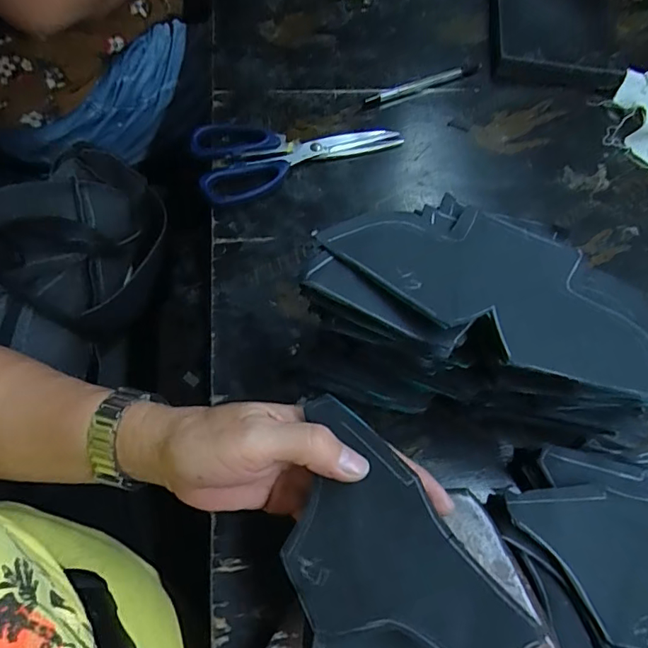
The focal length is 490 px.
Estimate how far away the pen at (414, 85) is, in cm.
49.3
